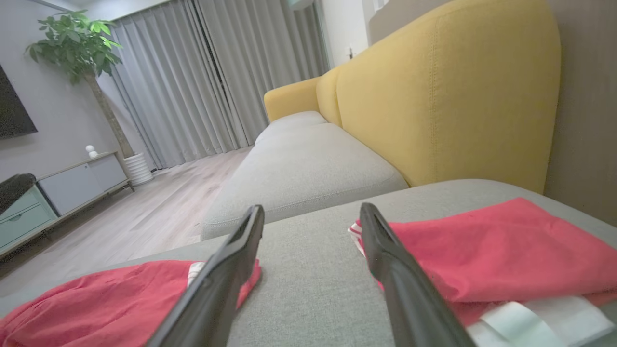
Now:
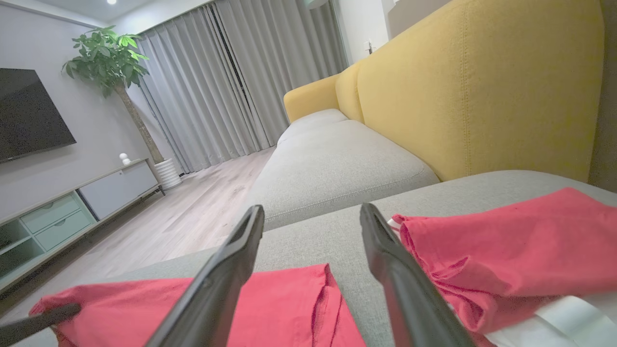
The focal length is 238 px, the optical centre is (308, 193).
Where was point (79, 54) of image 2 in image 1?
[45, 37]
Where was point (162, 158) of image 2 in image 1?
[132, 152]
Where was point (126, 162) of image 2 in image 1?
[93, 154]
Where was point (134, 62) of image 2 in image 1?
[107, 50]
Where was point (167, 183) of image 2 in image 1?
[137, 179]
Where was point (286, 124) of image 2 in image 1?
[266, 124]
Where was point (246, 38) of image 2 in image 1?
[227, 34]
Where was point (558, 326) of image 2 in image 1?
[501, 330]
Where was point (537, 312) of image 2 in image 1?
[482, 317]
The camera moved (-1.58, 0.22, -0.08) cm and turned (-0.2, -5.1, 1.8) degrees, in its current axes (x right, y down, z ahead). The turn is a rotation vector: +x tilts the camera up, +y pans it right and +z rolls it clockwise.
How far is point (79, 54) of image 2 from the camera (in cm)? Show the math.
Match in image 1: (45, 37)
Lens distortion: too large to triangulate
Depth ≈ 251.8 cm
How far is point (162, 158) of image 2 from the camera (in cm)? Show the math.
Match in image 1: (132, 152)
Lens distortion: small
With the camera's turn undone = (132, 152) rotated by (0.2, 5.1, -1.8) degrees = (162, 158)
Disparity in x = 162 − 162 = 0 px, too small to triangulate
Depth ≈ 319.2 cm
